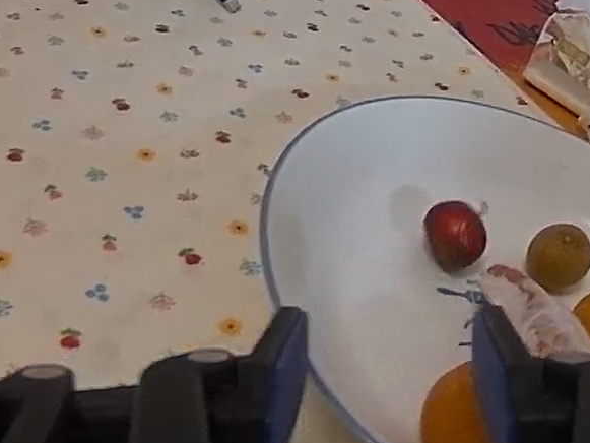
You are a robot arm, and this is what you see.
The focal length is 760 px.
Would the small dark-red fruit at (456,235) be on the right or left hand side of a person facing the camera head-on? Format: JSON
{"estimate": "left"}
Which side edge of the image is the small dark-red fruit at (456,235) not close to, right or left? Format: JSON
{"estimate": "left"}
